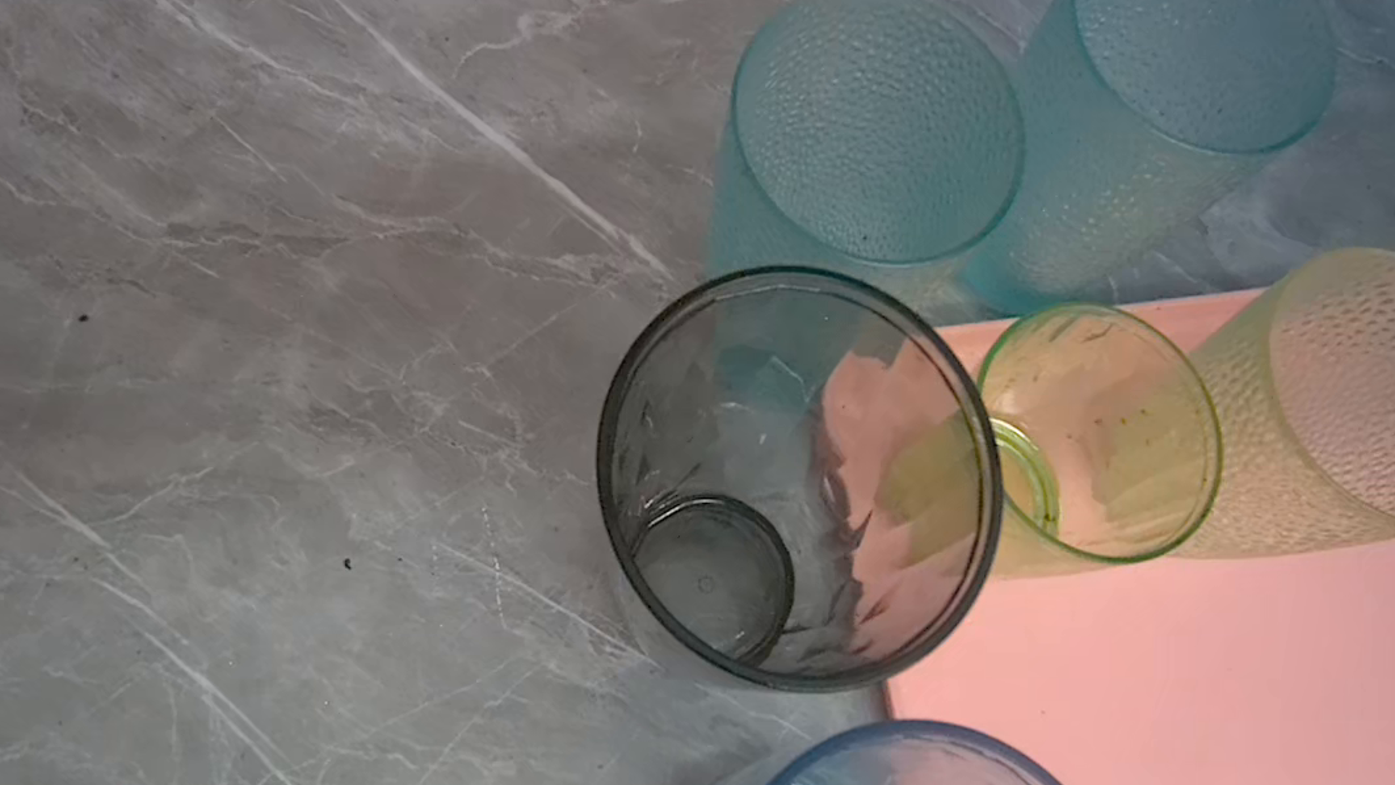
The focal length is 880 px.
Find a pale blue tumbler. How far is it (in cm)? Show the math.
Position in the image: (1177, 70)
Opposite edges: (1045, 13), (1198, 213)
Size in the image = sqrt((1198 - 1045)**2 + (213 - 13)**2) = 252 px
Actual size ~ 7.1 cm
Distance = focal length * actual size / size in the image = 880 * 7.1 / 252 = 24.8 cm
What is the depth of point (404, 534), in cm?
30.4
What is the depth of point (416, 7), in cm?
35.8
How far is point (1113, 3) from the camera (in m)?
0.249
